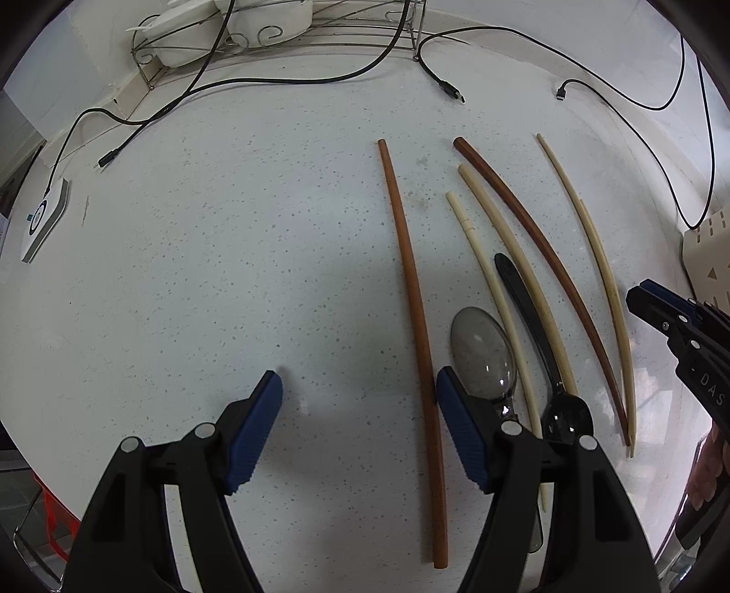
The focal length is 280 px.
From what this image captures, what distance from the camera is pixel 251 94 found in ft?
0.575

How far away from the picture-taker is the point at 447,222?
5.88 inches

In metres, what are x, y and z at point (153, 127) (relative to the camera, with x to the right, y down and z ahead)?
(-0.196, -0.169, 0.169)

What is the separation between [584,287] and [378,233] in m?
0.141

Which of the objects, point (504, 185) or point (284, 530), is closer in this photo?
point (284, 530)

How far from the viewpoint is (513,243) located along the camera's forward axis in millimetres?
144

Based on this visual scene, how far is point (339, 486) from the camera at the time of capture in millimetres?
118

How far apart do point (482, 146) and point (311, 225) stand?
5.31 inches

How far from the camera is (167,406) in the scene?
12.3 cm

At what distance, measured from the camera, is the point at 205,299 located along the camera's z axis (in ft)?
0.450

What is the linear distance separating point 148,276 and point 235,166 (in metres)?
0.091

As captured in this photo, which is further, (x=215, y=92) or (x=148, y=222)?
(x=215, y=92)

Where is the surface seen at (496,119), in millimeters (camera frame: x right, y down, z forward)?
(106, -147, 166)

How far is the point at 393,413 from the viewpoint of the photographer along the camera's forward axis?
0.416 feet

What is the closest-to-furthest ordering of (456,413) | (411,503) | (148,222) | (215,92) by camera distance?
(456,413) → (411,503) → (148,222) → (215,92)

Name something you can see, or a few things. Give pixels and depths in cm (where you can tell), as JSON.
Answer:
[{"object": "pale chopstick", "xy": [503, 305], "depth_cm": 13.7}, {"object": "black spoon", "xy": [542, 346], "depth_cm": 13.0}, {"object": "dark brown chopstick", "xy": [547, 255], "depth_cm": 14.4}, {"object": "clear grey spoon", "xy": [483, 351]}, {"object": "speckled white worktop", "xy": [227, 273], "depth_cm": 14.0}, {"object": "orange-brown chopstick", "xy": [417, 319], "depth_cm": 13.6}]

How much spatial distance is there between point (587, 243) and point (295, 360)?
0.205 meters

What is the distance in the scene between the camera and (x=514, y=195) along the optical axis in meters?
0.151
